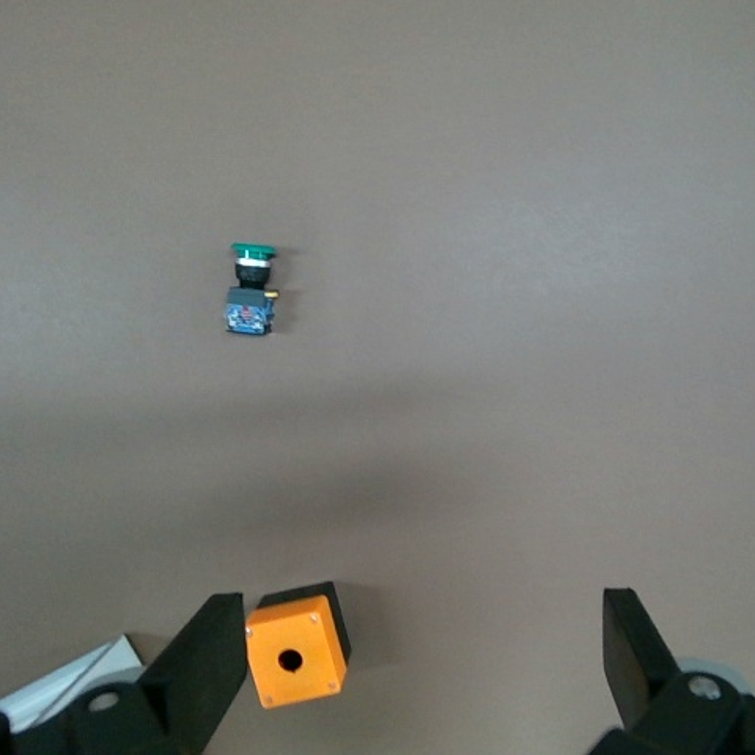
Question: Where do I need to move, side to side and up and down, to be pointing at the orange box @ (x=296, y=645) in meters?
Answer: Just 0.134 metres to the left and 0.216 metres down.

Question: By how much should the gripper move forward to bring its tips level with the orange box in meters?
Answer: 0.349 metres or so.

